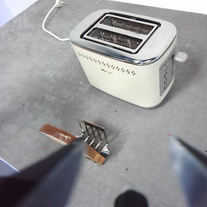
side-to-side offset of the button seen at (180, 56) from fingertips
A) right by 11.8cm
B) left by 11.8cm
A)
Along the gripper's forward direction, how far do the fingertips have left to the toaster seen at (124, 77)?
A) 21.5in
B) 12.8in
B)
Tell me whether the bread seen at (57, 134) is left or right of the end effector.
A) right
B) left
B)
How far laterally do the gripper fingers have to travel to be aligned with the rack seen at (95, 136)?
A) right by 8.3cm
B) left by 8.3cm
B)
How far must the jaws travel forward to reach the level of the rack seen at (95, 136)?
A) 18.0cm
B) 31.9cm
B)
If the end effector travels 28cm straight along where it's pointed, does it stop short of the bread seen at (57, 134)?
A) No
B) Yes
A)
